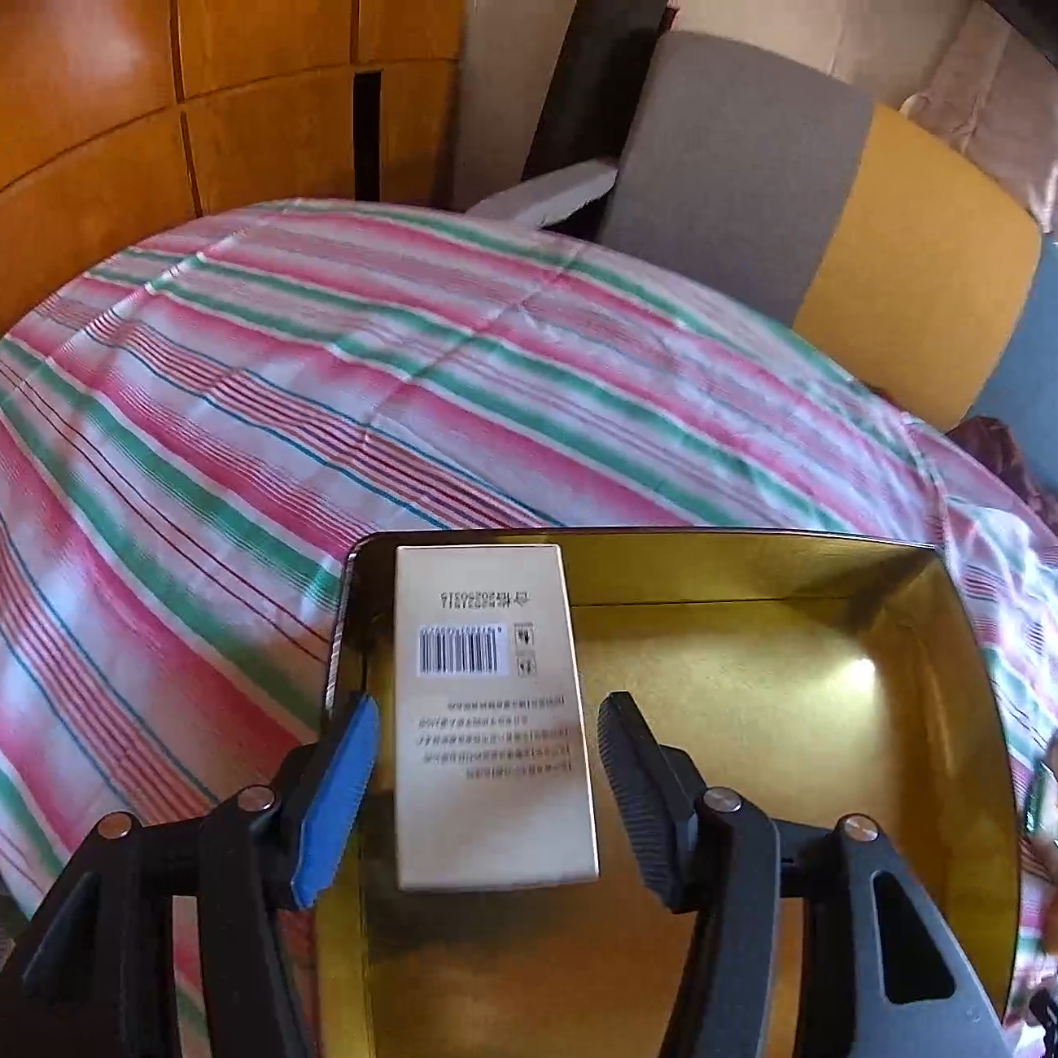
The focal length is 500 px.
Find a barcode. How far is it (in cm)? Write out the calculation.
Location: (463, 651)
Opposite edges: (419, 650), (506, 649)
Size in the image = √((506 - 419)² + (650 - 649)²) = 87 px
Actual size ≈ 2.4 cm
Distance = focal length · actual size / size in the image = 500 · 2.4 / 87 = 13.8 cm
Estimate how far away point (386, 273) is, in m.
0.34
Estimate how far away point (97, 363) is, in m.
0.27
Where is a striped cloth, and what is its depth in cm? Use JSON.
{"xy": [255, 406], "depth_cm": 25.5}
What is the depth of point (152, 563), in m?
0.20
